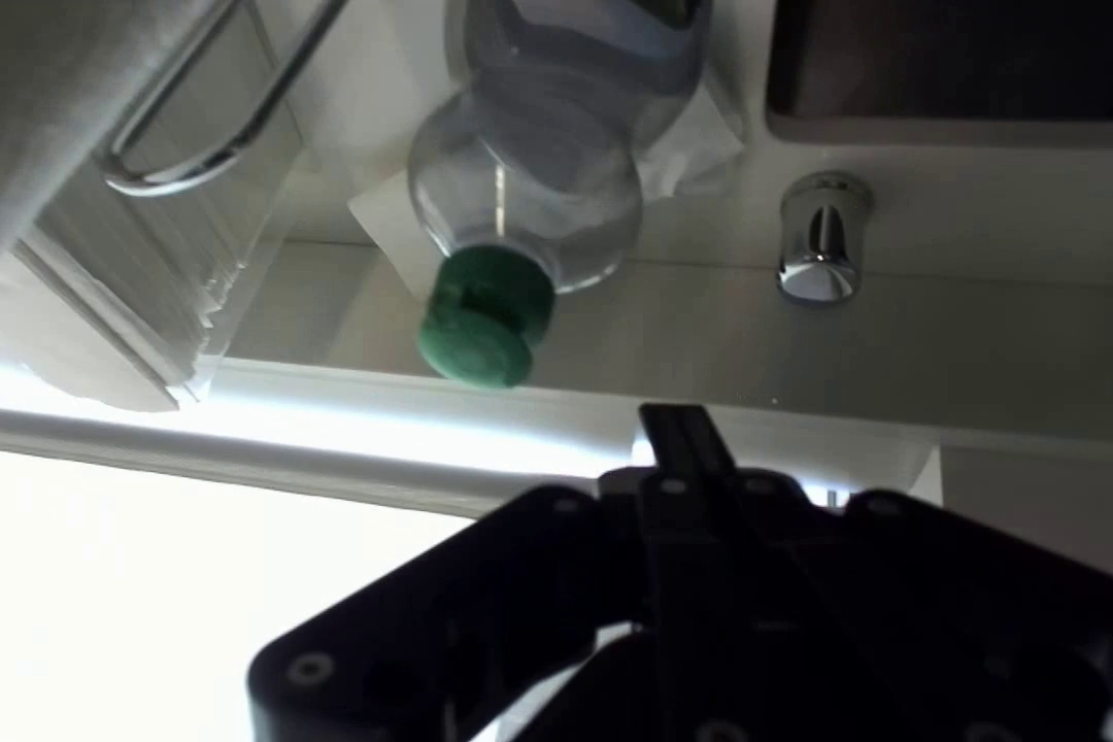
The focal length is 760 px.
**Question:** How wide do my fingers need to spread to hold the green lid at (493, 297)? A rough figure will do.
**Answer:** 3 cm.

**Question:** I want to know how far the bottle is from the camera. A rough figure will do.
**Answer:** 19 cm.

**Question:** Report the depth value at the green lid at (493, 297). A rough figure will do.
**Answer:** 18 cm.

